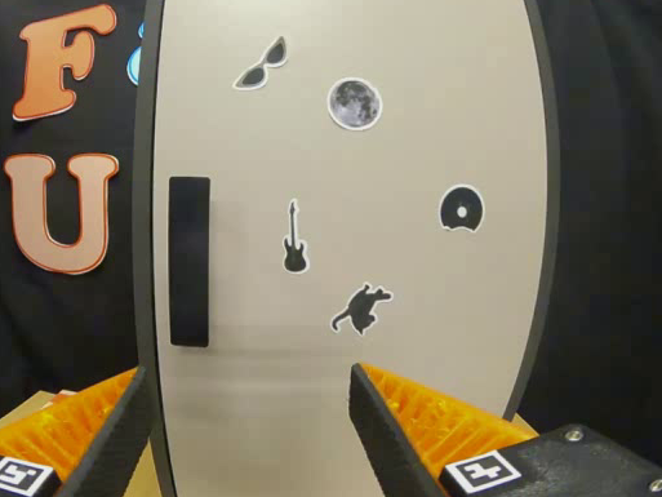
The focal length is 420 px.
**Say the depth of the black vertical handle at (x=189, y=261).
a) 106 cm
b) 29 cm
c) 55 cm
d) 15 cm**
b)

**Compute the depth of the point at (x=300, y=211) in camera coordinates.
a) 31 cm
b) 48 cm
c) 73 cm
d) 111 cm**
a)

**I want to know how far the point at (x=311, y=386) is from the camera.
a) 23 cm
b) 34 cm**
b)

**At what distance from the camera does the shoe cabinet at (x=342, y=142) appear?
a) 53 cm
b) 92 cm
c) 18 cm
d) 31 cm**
d)

